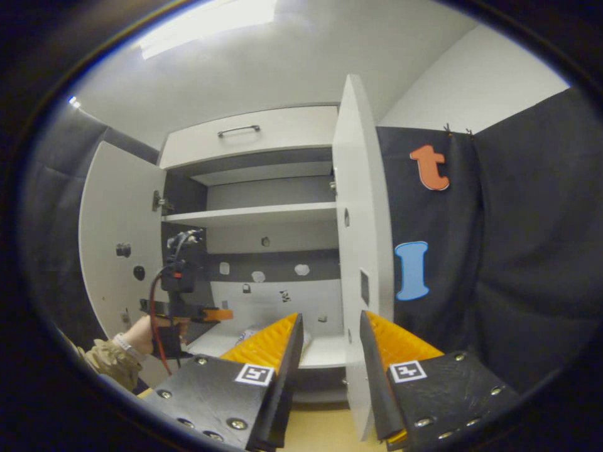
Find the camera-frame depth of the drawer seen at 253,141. 18.0 in
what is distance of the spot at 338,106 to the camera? 18.2 in
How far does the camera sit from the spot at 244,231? 28.1 in
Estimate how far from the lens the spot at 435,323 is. 24.0 in
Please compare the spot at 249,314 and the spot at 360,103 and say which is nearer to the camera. the spot at 360,103
